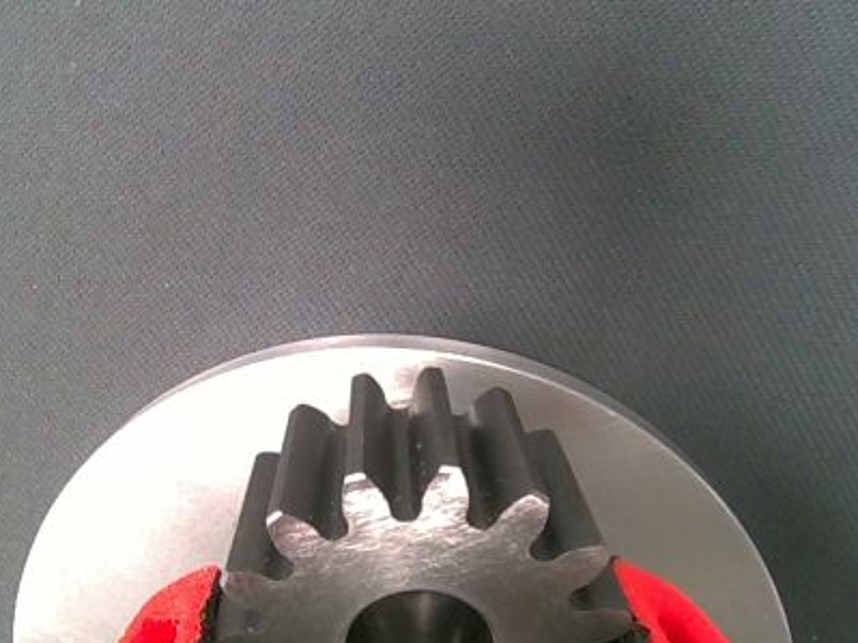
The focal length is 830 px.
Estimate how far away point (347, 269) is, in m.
0.125
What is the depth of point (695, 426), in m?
0.127
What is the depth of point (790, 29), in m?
0.107
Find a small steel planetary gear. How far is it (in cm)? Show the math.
Location: (463, 506)
Endpoints: (231, 557), (627, 613)
Apparent size = √((627 - 231)² + (613 - 557)²) = 400 px
True size ≈ 3.9 cm
Distance = focal length × true size / apparent size = 830 × 3.9 / 400 = 8.1 cm
